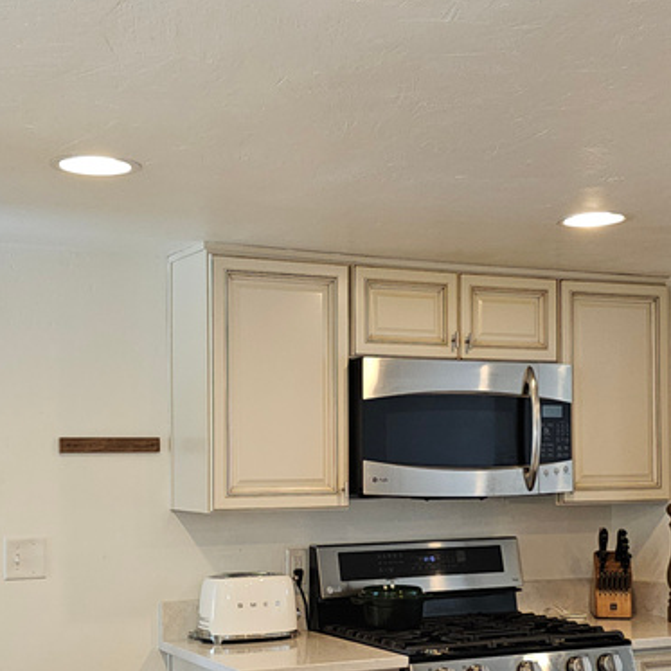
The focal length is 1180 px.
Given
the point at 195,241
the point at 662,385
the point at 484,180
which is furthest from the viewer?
the point at 662,385

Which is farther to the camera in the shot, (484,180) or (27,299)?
(27,299)

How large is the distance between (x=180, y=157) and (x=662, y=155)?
3.31 feet

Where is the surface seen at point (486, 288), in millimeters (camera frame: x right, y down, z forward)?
(493, -149, 3916)

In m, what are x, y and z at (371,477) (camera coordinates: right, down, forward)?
(0.11, 0.44, 3.62)

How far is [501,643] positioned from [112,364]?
146 centimetres

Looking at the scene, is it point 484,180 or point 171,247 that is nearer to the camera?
point 484,180

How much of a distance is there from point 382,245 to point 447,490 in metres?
0.80

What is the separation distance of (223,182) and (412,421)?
1255mm

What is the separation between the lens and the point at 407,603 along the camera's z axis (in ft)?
12.1

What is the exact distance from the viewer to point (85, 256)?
3.67 metres

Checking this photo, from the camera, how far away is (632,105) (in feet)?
7.18

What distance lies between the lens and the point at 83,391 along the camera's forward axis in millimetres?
3632

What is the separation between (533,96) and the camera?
212 cm

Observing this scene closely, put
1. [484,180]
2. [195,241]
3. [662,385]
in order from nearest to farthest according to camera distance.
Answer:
[484,180] < [195,241] < [662,385]

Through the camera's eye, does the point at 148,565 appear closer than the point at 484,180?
No

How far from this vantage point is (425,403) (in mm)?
3733

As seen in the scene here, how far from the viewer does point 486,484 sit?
380 cm

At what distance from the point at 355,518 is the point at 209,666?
0.90 m

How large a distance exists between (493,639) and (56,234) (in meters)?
1.74

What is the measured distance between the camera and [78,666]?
11.5 ft

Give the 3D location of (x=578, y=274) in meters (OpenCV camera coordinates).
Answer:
(0.83, -0.20, 4.10)

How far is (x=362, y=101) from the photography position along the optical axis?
2138 mm
